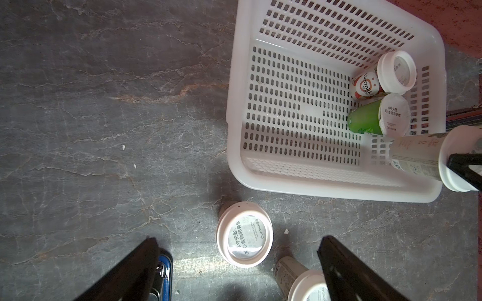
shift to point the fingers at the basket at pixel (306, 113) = 126 millimetres to the right, 2 millimetres up
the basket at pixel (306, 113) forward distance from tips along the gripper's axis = 249 millimetres
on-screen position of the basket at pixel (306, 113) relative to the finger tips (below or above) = above
